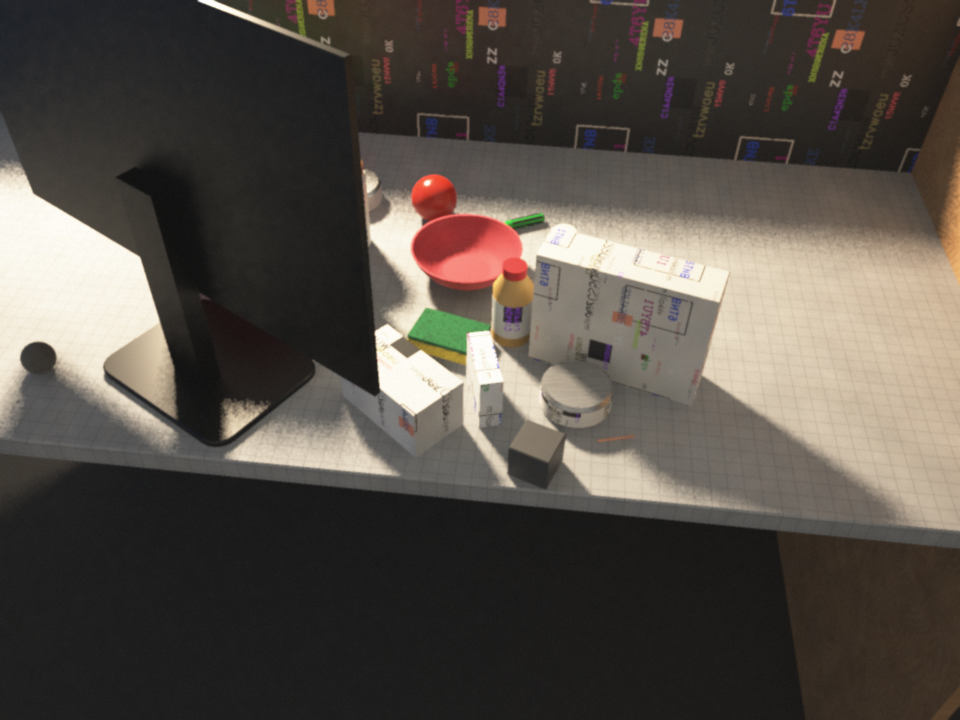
<question>distance from the box at (484, 379) to the block at (536, 454)?</question>
<answer>approximately 105 millimetres</answer>
<question>Compute the depth of the ball at (434, 197) in camera coordinates.</question>
<answer>approximately 1278 millimetres</answer>
<question>What is the distance between the camera and the box at (484, 379)?</question>
<answer>approximately 994 millimetres</answer>
<question>Which of these is closer to the viewer: pixel (177, 480) or the block at (536, 454)?</question>
<answer>the block at (536, 454)</answer>
<question>How far away from the viewer does pixel (660, 330) sit?</question>
<answer>approximately 1012 millimetres</answer>
<question>how far away is the ball at (434, 197) from pixel (660, 330)</question>
<answer>approximately 427 millimetres</answer>
<question>Which of these is closer to the viewer: pixel (638, 15) or pixel (263, 694)?</question>
<answer>pixel (638, 15)</answer>
